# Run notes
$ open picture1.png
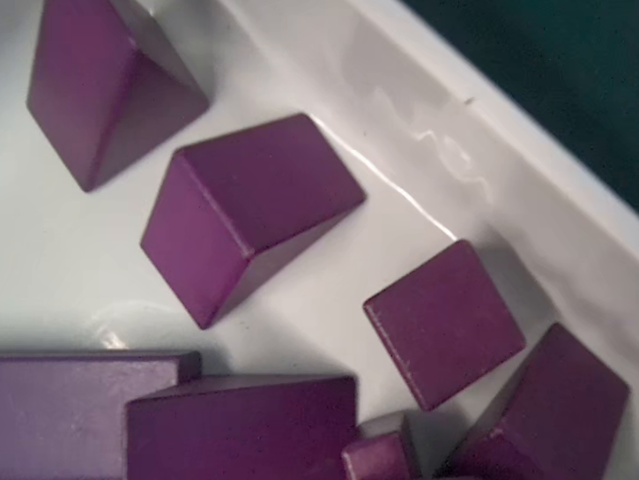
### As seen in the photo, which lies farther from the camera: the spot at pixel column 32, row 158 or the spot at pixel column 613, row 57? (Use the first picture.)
I'd go with the spot at pixel column 32, row 158.

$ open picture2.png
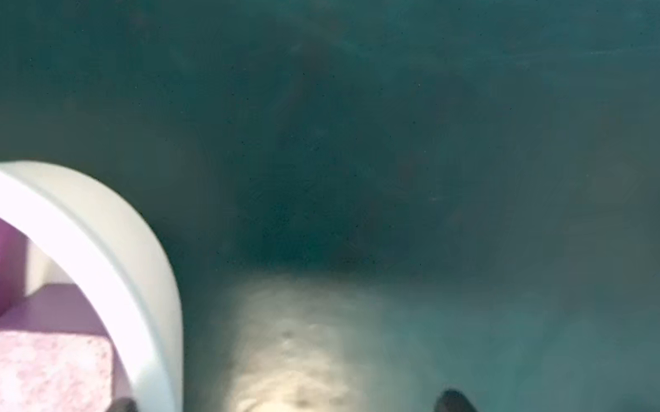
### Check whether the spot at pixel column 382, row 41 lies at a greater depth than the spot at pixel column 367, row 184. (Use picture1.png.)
No.

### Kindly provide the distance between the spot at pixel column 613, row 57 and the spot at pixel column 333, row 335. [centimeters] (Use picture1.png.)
11.2 cm or so.

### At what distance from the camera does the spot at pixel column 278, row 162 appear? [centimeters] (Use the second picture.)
Close to 15.4 cm.

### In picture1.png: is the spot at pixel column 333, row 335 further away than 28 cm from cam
No.

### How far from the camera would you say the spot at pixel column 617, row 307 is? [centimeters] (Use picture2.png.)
16.8 cm.

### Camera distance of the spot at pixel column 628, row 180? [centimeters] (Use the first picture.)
About 16.2 cm.

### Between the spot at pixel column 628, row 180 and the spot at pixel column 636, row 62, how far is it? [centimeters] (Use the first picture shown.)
Around 3.3 cm.

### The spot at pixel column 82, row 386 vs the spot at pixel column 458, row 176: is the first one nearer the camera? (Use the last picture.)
Yes.

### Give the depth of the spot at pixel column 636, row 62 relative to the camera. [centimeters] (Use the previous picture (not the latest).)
It's 16.7 cm away.

